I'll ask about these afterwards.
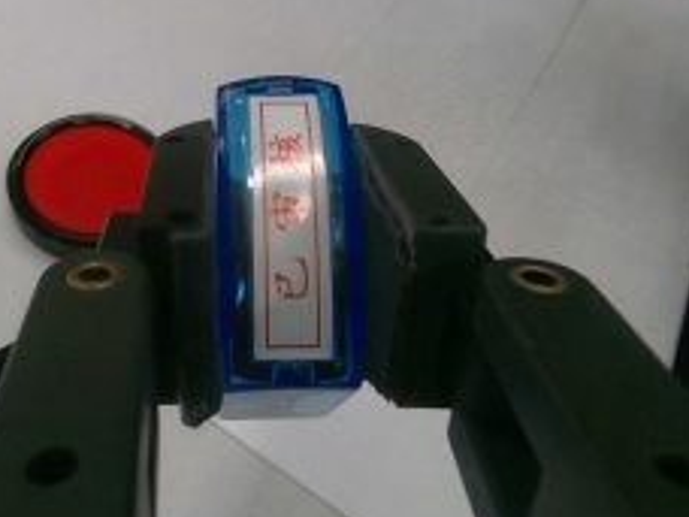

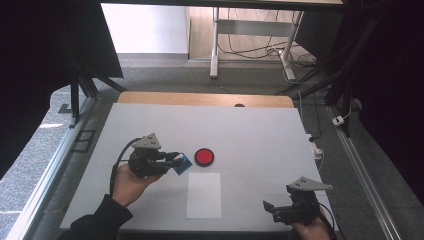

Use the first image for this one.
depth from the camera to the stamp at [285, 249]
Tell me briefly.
The stamp at [285, 249] is at a depth of 101mm.
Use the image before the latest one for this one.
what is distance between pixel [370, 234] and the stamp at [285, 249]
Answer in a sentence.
Taking depth into account, pixel [370, 234] and the stamp at [285, 249] are 13mm apart.
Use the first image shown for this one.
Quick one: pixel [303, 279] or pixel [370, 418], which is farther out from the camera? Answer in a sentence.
Of pixel [370, 418] and pixel [303, 279], the camera is farther from pixel [370, 418].
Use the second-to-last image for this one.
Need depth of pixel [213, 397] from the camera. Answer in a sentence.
The distance from the camera to pixel [213, 397] comes out to 95mm.
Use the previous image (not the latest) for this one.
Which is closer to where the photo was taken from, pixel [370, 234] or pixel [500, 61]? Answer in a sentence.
Weighing pixel [370, 234] against pixel [500, 61] for camera distance, the nearer is pixel [370, 234].
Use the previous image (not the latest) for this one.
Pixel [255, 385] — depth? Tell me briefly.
The estimated depth of pixel [255, 385] from the camera is 101mm.
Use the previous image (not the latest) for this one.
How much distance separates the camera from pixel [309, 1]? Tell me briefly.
The camera is separated from pixel [309, 1] by 371mm.
